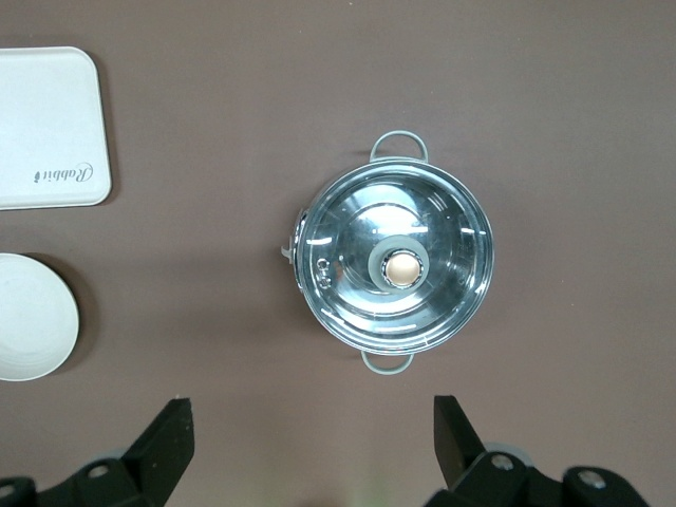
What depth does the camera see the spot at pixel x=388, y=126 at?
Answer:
Looking through the camera, the spot at pixel x=388, y=126 is about 598 mm away.
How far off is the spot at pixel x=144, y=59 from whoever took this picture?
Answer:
The distance between the lens and the spot at pixel x=144, y=59 is 577 mm.
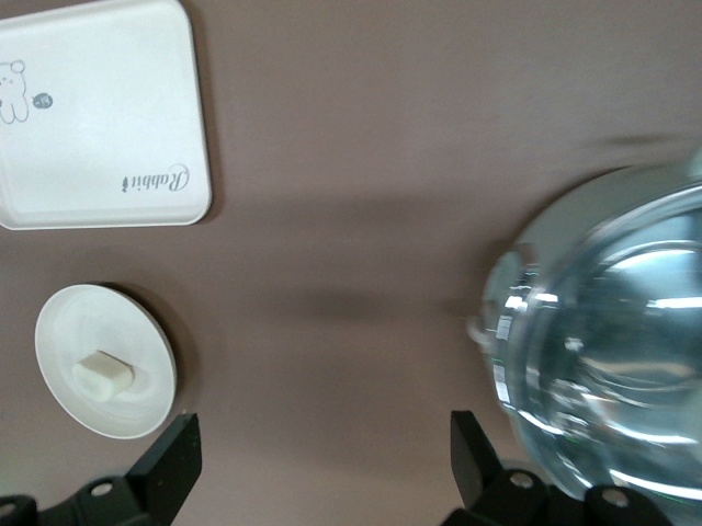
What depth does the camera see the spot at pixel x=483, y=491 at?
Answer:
Looking through the camera, the spot at pixel x=483, y=491 is about 110 mm away.
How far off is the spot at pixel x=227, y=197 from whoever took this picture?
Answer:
The distance between the lens and the spot at pixel x=227, y=197 is 430 mm.
